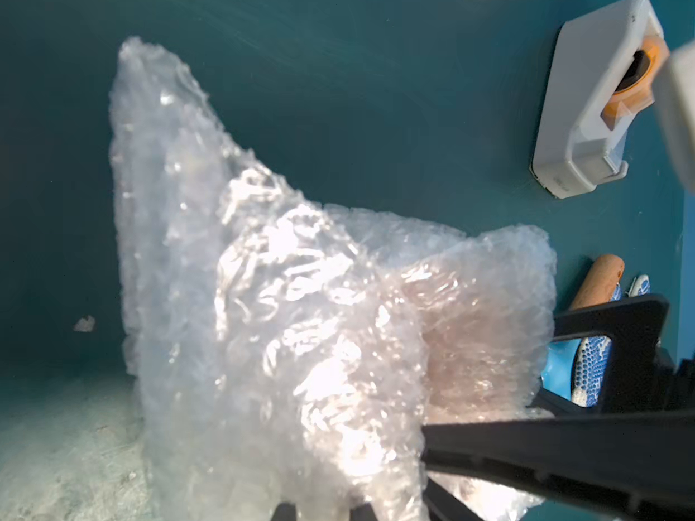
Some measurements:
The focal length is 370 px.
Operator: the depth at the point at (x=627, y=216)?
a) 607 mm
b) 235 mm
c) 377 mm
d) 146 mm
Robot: c
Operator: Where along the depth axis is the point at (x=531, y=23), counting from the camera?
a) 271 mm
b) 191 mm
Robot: a
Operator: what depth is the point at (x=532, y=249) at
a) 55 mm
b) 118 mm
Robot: b
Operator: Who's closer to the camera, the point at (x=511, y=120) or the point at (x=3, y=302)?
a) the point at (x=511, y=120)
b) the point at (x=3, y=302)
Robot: b
